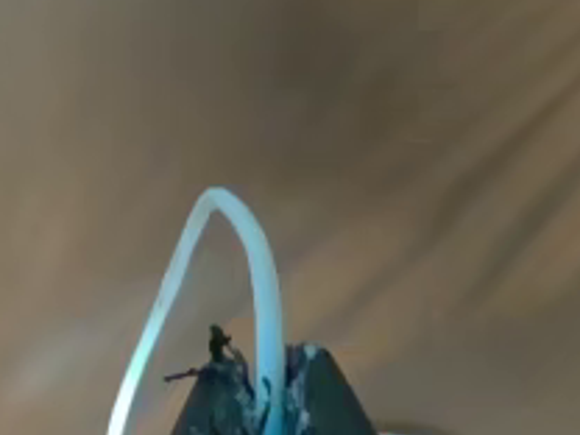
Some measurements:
Between point (280, 425) and point (82, 62), the more distant from the lens is point (82, 62).
Of point (260, 416) and point (533, 18), the one sitting further away is point (533, 18).
Point (299, 115) has a depth from the camera of 315 millimeters.
In this image, the depth of point (400, 171) is roughly 307 millimeters.
Point (469, 232) lies at roughly 300 millimeters from the camera.
